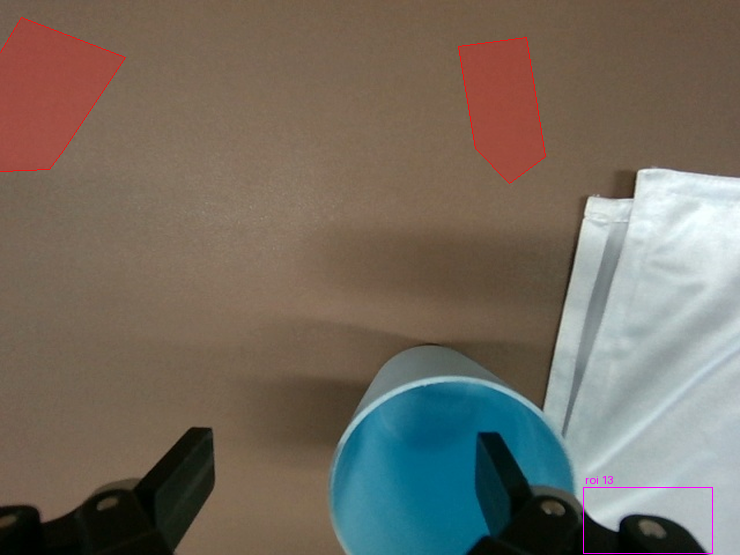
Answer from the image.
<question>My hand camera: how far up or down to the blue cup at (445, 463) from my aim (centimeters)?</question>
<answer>Aligning the fingers with the blue cup at (445, 463), as seen in the wrist camera, takes a vertical move of 2.7 centimeters down.</answer>
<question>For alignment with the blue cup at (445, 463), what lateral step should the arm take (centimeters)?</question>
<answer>To be in line with the blue cup at (445, 463), the fingertips should slide 4.4 centimeters to the right.</answer>
